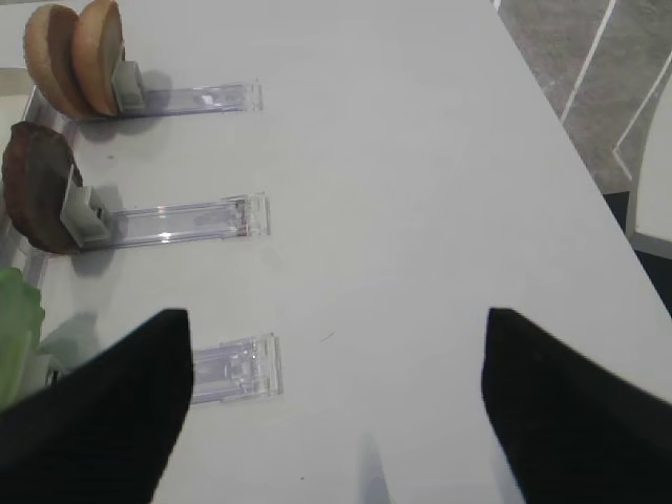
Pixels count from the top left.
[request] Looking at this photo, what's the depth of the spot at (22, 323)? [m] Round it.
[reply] Around 0.29 m
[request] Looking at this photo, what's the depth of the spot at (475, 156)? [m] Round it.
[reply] Around 0.45 m
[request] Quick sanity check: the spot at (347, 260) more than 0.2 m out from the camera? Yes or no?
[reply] Yes
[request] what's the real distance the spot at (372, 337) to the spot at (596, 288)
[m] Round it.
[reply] Around 0.17 m
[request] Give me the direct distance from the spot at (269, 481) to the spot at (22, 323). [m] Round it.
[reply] Around 0.17 m
